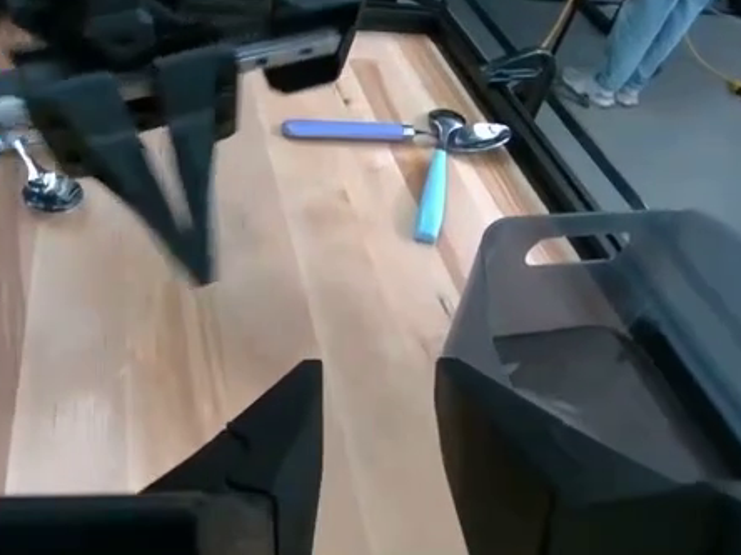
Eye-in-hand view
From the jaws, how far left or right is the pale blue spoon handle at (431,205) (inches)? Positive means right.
+2.0
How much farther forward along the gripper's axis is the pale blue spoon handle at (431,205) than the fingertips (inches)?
9.6
